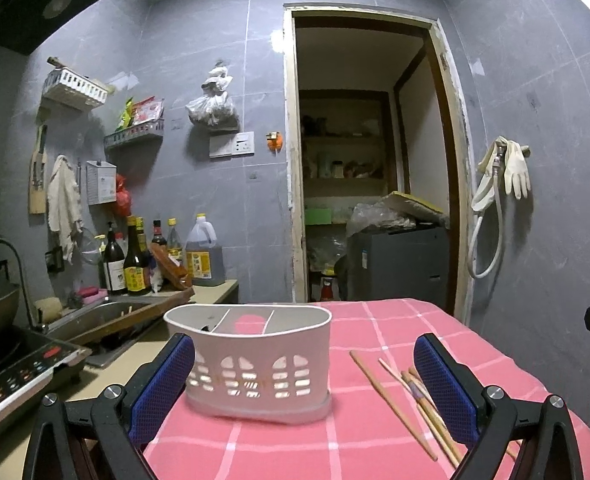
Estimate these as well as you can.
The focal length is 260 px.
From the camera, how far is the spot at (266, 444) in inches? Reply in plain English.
About 8.3 in from the camera.

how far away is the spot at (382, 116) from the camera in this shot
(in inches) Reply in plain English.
80.3 in.

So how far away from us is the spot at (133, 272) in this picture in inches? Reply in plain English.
Looks like 29.4 in.

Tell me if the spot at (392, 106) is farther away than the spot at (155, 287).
Yes.

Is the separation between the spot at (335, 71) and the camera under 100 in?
Yes.

